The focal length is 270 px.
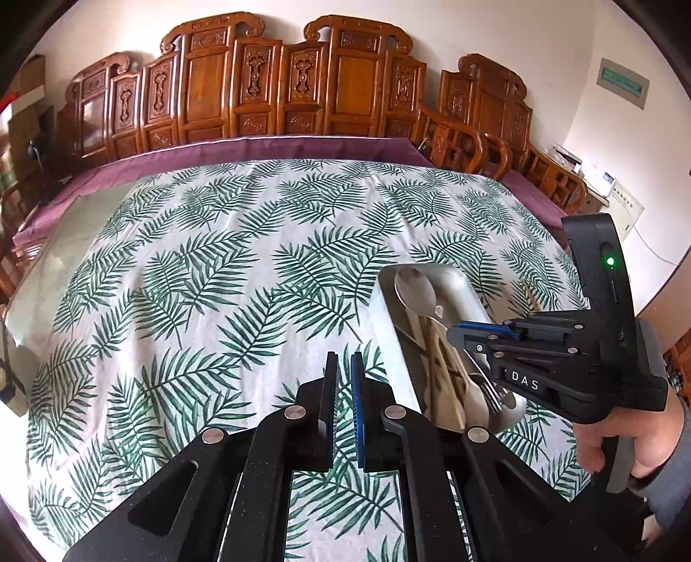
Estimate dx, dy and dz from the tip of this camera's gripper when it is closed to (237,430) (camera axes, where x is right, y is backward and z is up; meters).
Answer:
(-0.101, -0.082, -0.094)

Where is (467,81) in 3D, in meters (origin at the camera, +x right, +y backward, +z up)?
(0.659, -0.975, 1.153)

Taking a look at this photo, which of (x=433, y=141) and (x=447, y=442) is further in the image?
(x=433, y=141)

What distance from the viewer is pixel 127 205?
0.418 meters

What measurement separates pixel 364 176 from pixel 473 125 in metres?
1.106

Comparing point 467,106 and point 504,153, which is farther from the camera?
point 467,106

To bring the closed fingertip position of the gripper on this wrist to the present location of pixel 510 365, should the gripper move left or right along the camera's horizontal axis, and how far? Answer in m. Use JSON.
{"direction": "right", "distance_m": 0.098}

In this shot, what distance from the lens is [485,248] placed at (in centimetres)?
45.7

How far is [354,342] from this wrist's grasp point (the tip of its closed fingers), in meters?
0.166

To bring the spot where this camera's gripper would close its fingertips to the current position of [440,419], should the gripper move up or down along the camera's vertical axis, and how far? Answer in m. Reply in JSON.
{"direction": "down", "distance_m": 0.086}

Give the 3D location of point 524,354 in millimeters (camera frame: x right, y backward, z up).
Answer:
(113, -136, -38)

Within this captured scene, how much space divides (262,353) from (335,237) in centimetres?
21.7

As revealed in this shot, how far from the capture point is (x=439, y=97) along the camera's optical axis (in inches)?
41.23

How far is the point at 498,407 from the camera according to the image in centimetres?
22.7

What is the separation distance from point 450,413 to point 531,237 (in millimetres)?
540

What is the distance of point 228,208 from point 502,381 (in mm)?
475

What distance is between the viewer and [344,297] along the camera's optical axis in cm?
33.3

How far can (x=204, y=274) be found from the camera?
0.327 meters

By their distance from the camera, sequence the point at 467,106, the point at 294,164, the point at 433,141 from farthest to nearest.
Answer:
the point at 467,106, the point at 433,141, the point at 294,164

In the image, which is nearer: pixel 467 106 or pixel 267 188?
pixel 267 188

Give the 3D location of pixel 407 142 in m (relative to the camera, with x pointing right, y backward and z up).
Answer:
(0.305, -1.118, 0.737)

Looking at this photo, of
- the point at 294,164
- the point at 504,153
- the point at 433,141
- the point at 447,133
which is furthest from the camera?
the point at 433,141

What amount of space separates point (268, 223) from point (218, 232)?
0.084 meters

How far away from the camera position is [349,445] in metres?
0.221

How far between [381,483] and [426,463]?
0.191 metres

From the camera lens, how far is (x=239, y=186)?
1.586 feet

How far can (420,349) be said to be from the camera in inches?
11.28
